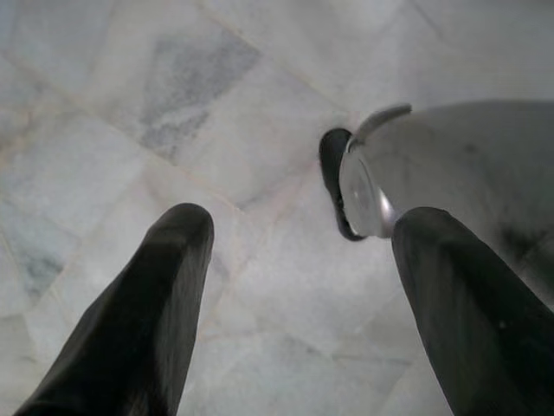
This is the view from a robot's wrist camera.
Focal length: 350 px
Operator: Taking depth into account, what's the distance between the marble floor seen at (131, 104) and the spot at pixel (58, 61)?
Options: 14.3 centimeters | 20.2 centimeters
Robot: 14.3 centimeters
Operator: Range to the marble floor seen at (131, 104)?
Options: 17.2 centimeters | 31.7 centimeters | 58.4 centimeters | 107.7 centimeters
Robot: 58.4 centimeters
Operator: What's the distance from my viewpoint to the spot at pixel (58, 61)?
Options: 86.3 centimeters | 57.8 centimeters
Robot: 57.8 centimeters
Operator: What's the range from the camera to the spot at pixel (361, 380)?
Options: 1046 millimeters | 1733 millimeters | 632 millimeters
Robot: 632 millimeters
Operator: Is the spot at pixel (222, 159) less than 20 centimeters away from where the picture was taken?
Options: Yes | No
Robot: No
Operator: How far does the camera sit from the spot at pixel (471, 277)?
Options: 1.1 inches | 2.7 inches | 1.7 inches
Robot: 2.7 inches
